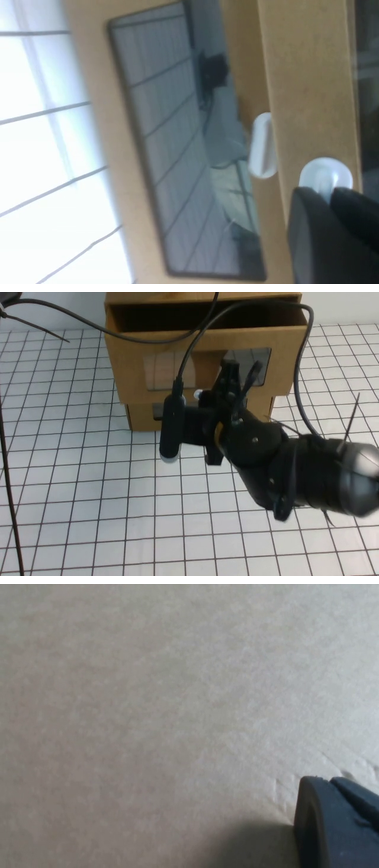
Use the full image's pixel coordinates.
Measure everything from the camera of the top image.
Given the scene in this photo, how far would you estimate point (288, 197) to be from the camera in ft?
0.492

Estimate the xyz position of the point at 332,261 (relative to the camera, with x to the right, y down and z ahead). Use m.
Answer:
(0.019, 0.015, 0.046)

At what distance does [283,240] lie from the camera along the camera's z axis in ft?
0.722

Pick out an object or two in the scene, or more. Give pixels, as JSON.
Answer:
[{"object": "small white knob", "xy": [326, 173]}, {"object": "clear window", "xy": [177, 153]}]

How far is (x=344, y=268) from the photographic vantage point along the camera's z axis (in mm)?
44

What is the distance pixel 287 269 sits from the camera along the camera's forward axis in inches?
8.85

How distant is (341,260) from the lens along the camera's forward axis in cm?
4.5

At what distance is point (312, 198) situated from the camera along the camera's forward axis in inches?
3.78

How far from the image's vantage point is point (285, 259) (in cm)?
22.3

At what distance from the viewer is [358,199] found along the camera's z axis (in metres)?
0.097
